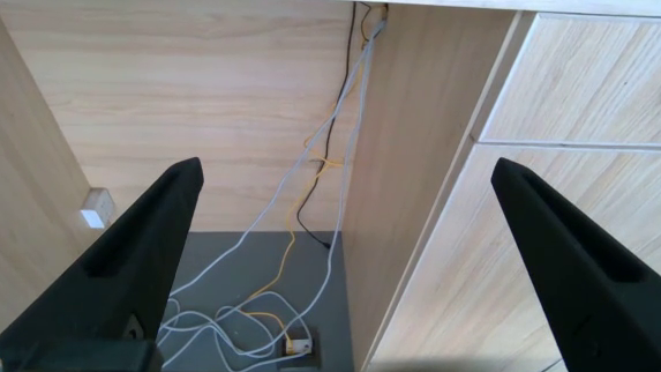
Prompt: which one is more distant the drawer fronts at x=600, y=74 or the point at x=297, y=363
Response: point at x=297, y=363

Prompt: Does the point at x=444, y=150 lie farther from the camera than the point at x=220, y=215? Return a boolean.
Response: false

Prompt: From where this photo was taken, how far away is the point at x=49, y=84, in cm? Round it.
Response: 86

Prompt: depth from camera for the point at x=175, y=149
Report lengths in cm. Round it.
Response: 100

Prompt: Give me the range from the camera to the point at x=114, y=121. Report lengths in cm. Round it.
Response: 93

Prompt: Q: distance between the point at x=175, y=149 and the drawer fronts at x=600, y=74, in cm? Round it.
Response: 92

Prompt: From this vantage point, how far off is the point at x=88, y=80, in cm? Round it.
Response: 85

